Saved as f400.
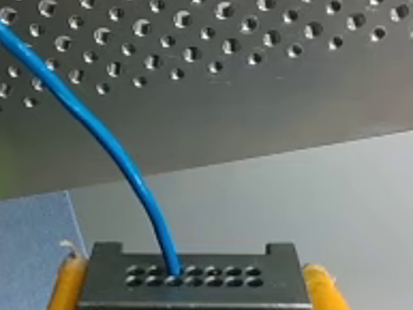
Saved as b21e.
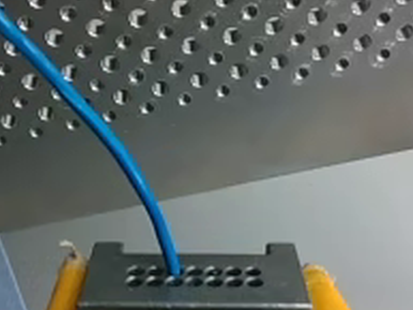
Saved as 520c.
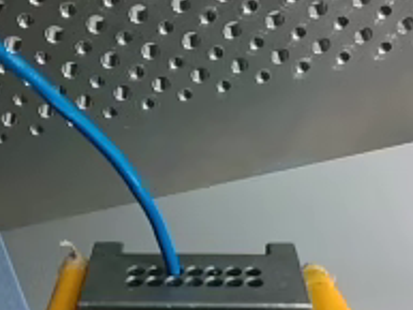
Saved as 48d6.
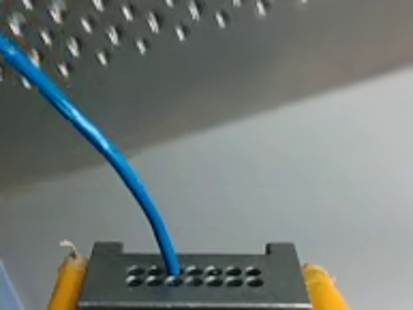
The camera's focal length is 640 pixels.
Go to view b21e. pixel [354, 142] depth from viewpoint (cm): 35.8
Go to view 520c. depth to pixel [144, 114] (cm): 33.4
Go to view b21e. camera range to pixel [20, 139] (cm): 33.8
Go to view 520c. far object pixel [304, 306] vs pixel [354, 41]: pixel [354, 41]
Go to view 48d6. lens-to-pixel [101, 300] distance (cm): 11.0
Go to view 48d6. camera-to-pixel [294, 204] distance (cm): 62.8
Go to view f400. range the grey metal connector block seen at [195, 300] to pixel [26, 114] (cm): 26.0
